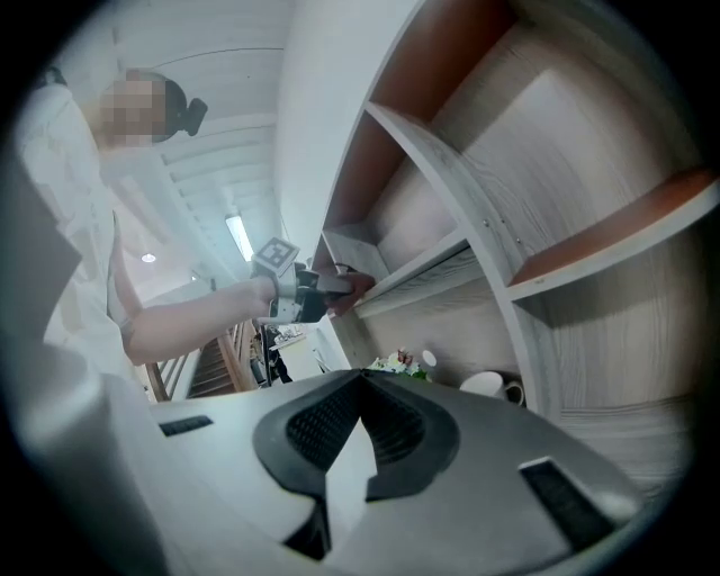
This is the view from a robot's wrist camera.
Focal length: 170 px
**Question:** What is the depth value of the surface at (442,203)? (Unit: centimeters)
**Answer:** I'd estimate 26.4 cm.

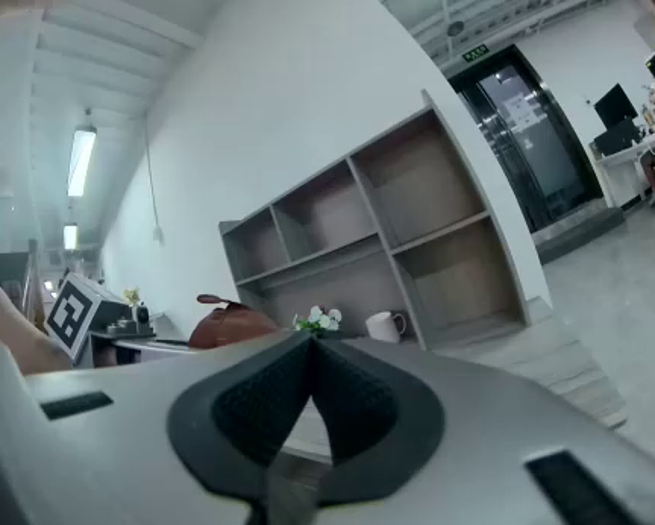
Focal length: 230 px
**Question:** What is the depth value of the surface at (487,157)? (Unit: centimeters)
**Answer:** I'd estimate 51.5 cm.

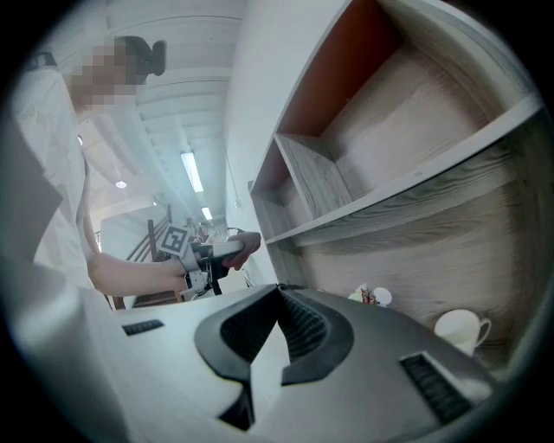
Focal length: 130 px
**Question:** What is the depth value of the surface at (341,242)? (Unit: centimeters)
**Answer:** I'd estimate 32.9 cm.

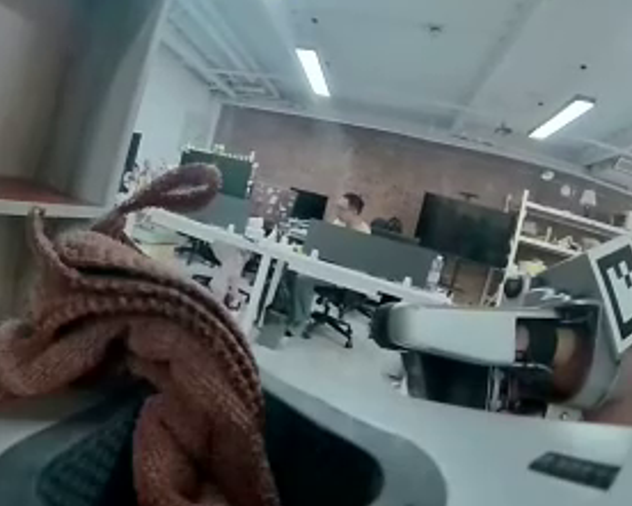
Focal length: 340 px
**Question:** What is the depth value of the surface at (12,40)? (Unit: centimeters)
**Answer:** I'd estimate 22.1 cm.

